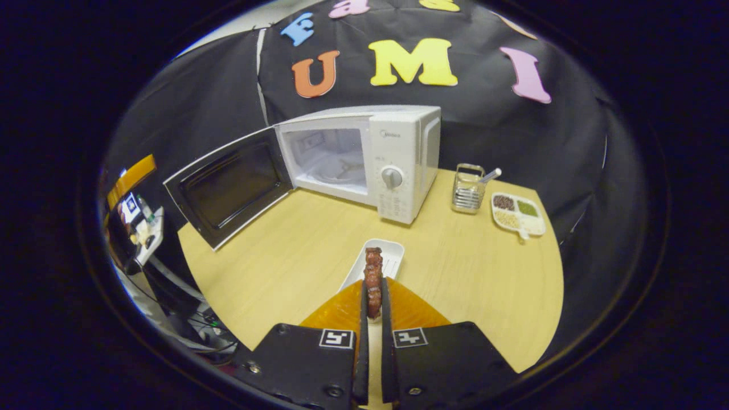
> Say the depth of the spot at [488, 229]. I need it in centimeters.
35.5 centimetres
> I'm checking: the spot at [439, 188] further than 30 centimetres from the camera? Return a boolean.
true
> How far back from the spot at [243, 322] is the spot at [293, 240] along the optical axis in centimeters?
18.2 centimetres
